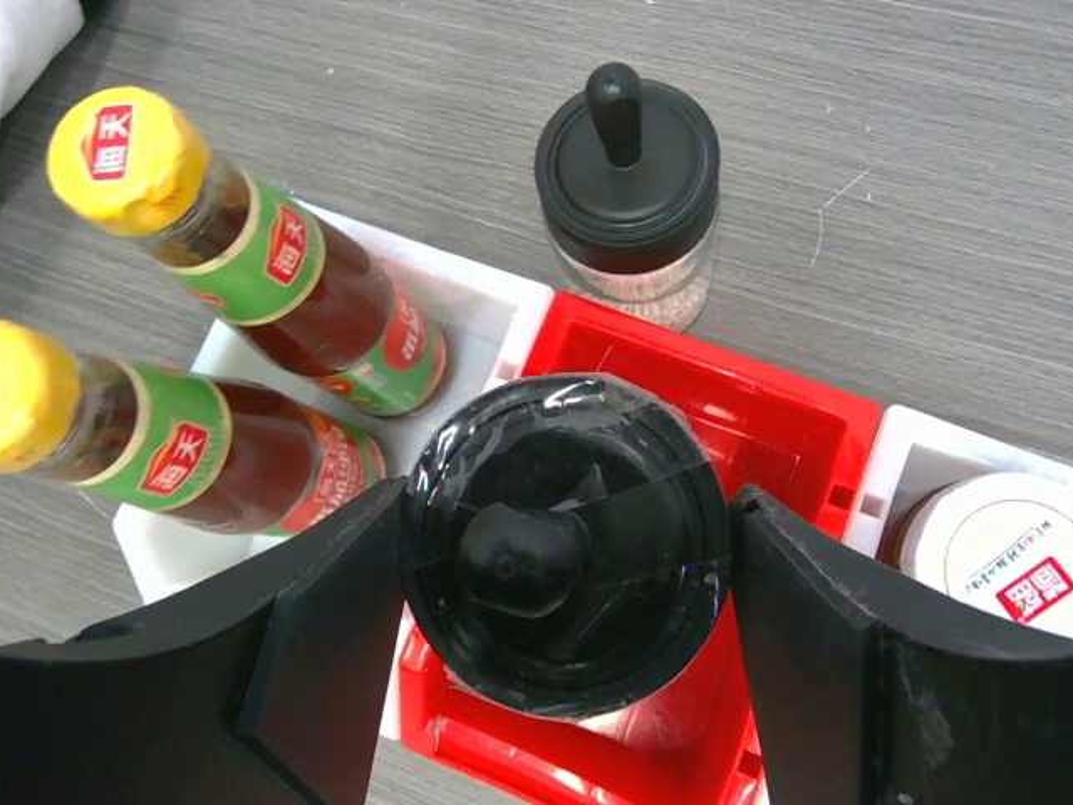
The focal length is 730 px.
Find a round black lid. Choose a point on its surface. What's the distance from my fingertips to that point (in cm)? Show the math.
Where the fingertips would meet: pixel (565, 499), depth ≈ 14.9 cm
Round black lid: pixel (631, 155), depth ≈ 22.4 cm
Forward = object depth - fingertip depth = 22.4 - 14.9 = 7.5 cm
Right of the fingertips ≈ 1.9 cm
Down from the fingertips ≈ -9.7 cm
Straight-line distance = √(forward² + right² + down²) = √(7.5² + 1.9² + (-9.7)²) = 12.4 cm
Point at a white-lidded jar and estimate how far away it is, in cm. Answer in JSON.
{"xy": [1010, 544], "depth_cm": 20.7}
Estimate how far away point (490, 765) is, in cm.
26.6
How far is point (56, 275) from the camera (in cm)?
38.1
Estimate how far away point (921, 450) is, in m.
0.236
